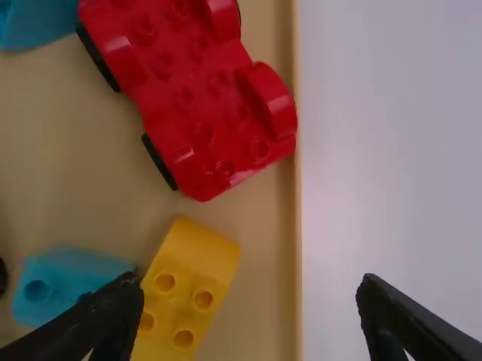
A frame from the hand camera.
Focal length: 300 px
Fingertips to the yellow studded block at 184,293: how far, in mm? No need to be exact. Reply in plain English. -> Something like 33 millimeters.
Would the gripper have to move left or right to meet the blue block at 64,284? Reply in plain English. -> Should be left.
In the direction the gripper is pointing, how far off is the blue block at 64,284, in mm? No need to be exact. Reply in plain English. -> About 9 millimeters, forward only.
